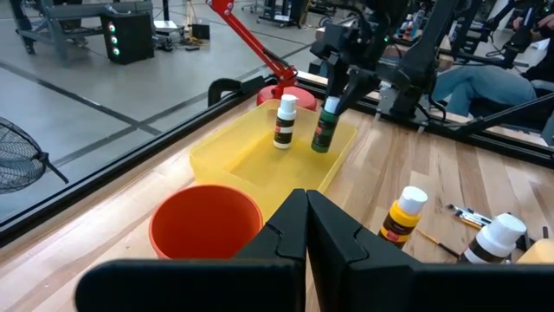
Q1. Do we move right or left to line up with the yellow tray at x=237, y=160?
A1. left

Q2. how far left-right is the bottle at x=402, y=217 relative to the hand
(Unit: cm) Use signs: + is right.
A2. 13.3

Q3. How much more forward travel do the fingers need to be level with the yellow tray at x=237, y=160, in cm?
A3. 36.5

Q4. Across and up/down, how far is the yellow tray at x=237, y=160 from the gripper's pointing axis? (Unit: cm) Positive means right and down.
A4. [-8.4, 11.6]

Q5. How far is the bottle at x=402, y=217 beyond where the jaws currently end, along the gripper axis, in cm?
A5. 18.6

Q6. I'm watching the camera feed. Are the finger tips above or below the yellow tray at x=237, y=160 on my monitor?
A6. below

